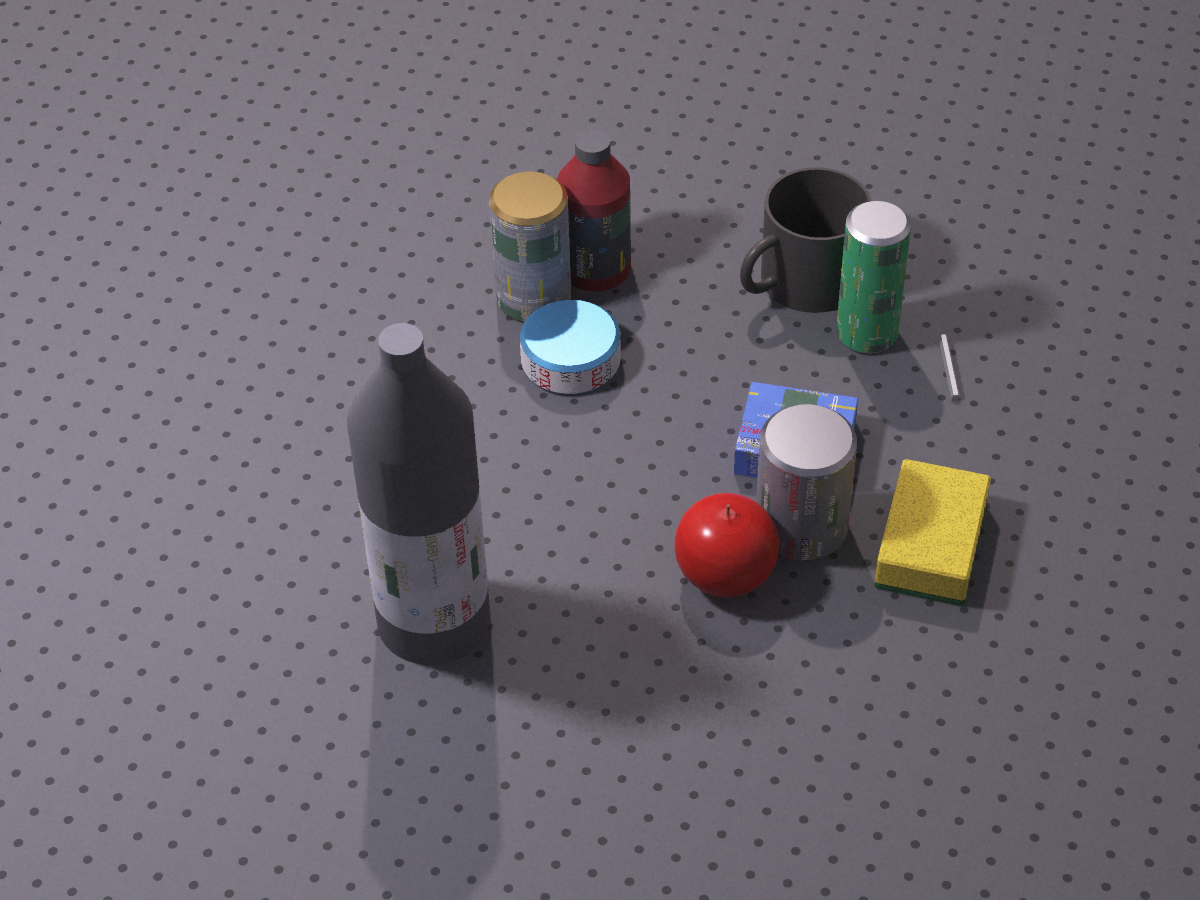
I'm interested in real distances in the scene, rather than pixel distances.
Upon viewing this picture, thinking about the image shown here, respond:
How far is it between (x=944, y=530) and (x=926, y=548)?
0.93 inches

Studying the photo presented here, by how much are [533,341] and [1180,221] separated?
0.604m

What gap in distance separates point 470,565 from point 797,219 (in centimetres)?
52.1

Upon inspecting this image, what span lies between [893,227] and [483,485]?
39.4 centimetres

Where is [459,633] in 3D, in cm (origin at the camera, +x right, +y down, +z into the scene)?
(-10.6, 13.8, 169.7)

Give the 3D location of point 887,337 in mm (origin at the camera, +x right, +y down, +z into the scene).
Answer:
(244, -95, 1910)

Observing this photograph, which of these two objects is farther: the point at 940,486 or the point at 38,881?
the point at 940,486

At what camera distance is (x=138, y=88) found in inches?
85.54

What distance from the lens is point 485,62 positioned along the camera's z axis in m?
2.190

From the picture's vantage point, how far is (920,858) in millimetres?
1598

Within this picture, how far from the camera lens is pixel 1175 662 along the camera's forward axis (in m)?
1.707

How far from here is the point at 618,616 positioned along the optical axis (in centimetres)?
174.4

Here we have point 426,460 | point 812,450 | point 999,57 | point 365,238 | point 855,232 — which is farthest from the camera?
point 999,57

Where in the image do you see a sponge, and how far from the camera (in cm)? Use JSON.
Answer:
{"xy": [932, 532], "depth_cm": 174.8}

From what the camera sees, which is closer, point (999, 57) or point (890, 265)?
point (890, 265)

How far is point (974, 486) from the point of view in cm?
177.8

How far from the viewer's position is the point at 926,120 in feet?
6.965

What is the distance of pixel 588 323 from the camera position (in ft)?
6.249
